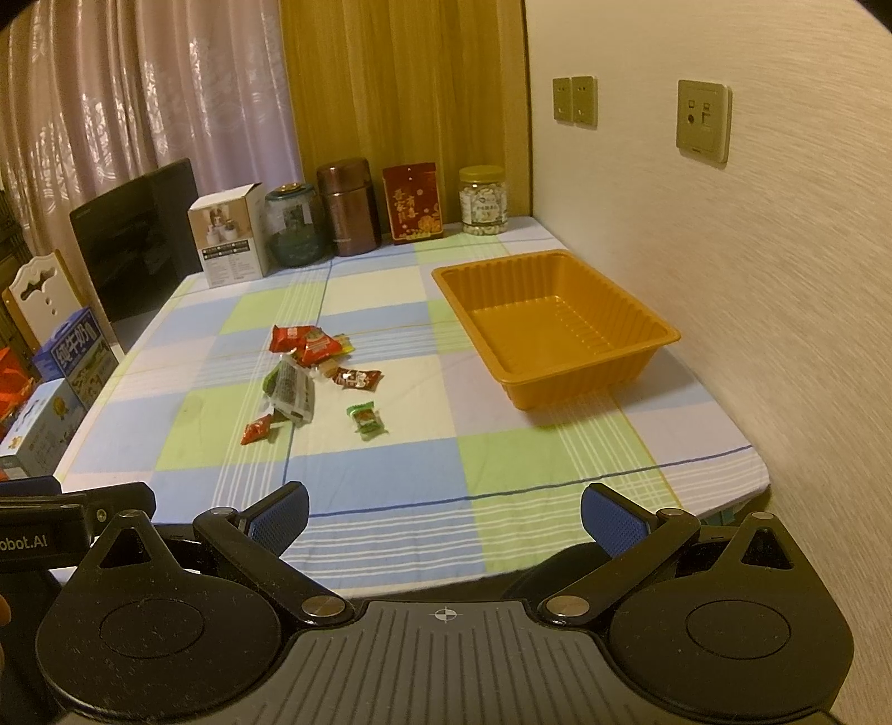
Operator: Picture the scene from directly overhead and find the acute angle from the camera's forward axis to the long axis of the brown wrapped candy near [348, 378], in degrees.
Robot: 81 degrees.
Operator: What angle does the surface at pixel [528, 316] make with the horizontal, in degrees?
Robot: 1 degree.
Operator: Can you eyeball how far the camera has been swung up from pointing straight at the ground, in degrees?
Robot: 54 degrees.
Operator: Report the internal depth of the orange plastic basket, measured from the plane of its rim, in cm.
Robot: 6.5 centimeters.
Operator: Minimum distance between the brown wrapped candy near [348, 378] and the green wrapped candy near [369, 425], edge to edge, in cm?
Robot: 3.9 centimeters.
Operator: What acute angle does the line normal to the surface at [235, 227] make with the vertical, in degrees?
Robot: 89 degrees.
